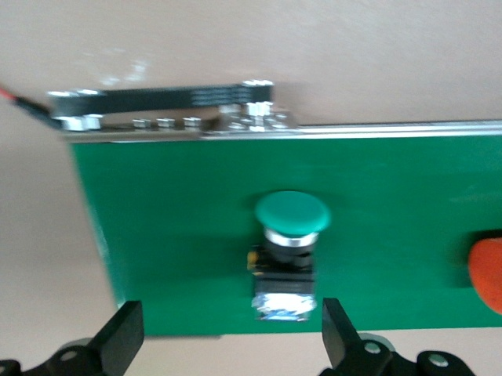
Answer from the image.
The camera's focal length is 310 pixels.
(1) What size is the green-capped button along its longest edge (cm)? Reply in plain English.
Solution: Somewhere around 4.4 cm.
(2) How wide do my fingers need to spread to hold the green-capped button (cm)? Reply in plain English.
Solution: It measures about 2.7 cm.
